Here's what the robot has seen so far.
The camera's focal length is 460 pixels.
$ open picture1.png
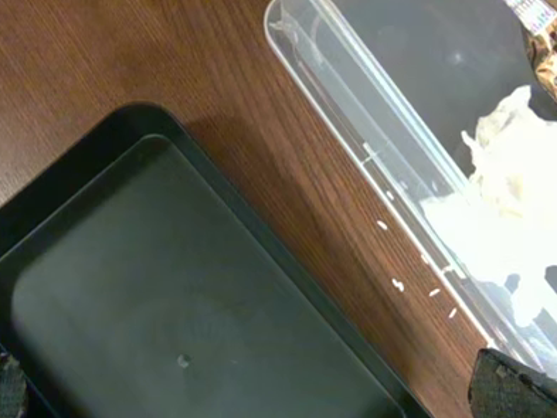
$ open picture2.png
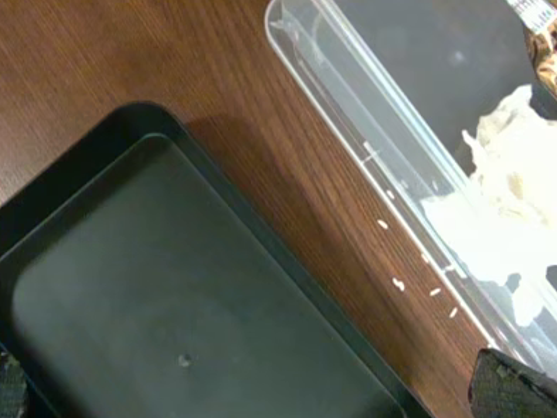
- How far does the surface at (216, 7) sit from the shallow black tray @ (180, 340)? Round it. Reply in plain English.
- The segment joining the shallow black tray @ (180, 340) and the surface at (216, 7) has a length of 22 cm.
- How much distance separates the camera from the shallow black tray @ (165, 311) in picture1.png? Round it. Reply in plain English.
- The camera's distance to the shallow black tray @ (165, 311) in picture1.png comes out to 29 cm.
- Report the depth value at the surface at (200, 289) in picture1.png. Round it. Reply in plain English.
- The depth of the surface at (200, 289) in picture1.png is 29 cm.
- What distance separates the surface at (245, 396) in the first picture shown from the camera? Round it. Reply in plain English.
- Looking through the camera, the surface at (245, 396) in the first picture shown is about 29 cm away.
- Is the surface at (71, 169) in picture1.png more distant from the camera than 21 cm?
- Yep.
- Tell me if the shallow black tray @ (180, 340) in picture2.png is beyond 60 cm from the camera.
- Nope.
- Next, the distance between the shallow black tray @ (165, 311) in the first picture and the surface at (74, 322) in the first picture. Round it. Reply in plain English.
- The distance separating the shallow black tray @ (165, 311) in the first picture and the surface at (74, 322) in the first picture is roughly 6 cm.
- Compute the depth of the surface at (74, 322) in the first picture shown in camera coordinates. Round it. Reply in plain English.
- In camera coordinates, the surface at (74, 322) in the first picture shown has a depth of 29 cm.
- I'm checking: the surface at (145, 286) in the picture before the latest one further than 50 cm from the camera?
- Nope.
